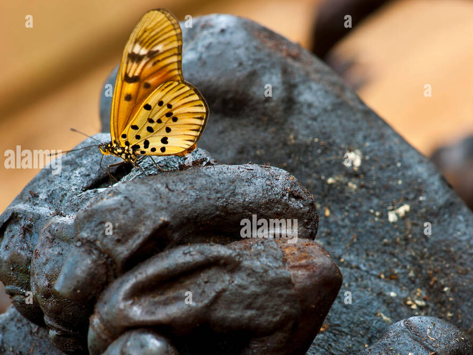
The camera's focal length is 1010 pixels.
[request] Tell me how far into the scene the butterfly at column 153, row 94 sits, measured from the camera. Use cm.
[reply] Roughly 20.8 cm
